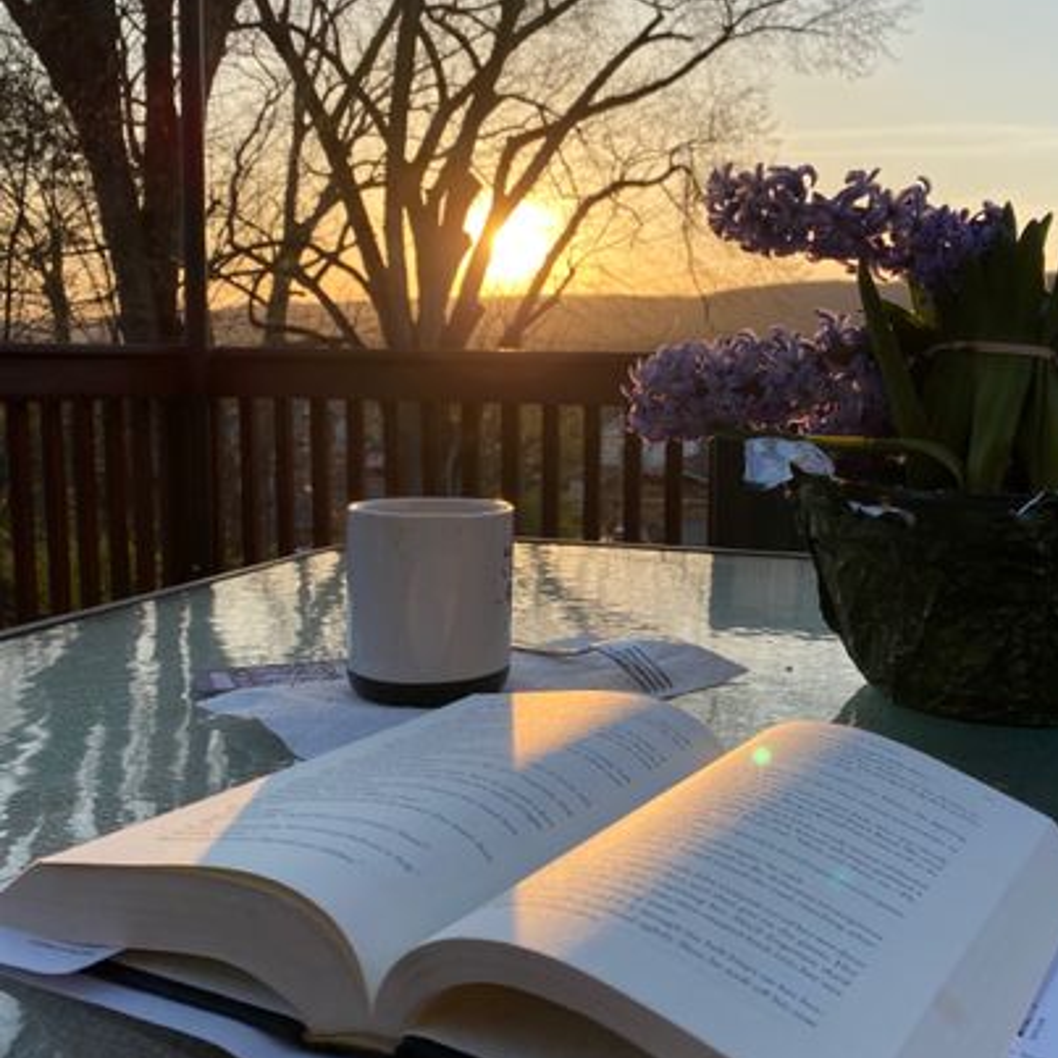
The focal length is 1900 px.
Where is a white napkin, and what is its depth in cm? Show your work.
Position in the image: (347, 715)
Edges: (206, 704), (741, 668)
Size in pixels = √((741 - 206)² + (704 - 668)²) = 536 px
True size ≈ 25.3 cm
Distance = focal length · true size / size in pixels = 1900 · 25.3 / 536 = 89.7 cm
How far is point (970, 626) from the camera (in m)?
0.823
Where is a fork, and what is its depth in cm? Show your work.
Position in the image: (618, 657)
Edges: (515, 644), (673, 683)
Size in pixels = √((673 - 515)² + (683 - 644)²) = 163 px
True size ≈ 7.9 cm
Distance = focal length · true size / size in pixels = 1900 · 7.9 / 163 = 92.1 cm
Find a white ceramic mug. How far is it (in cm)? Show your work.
Position in the image: (429, 597)
Edges: (418, 704), (439, 500)
Size in pixels = √((439 - 418)² + (704 - 500)²) = 205 px
True size ≈ 9.3 cm
Distance = focal length · true size / size in pixels = 1900 · 9.3 / 205 = 86.2 cm
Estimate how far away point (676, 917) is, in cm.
55.6
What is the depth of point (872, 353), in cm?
87.5
